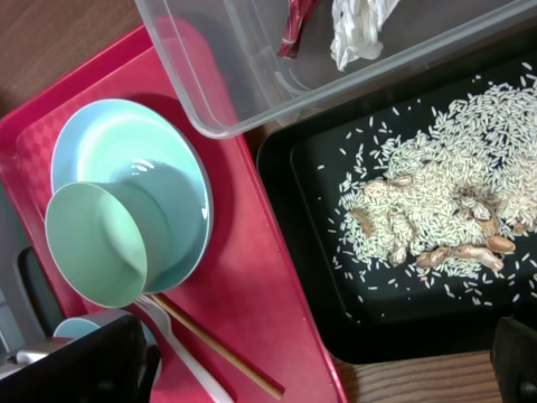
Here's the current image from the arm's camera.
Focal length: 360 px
To bring the tool in line with the red tray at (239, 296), nudge it left.
Measured along the approach axis, the fingertips are short of the red tray by 20.0 cm.
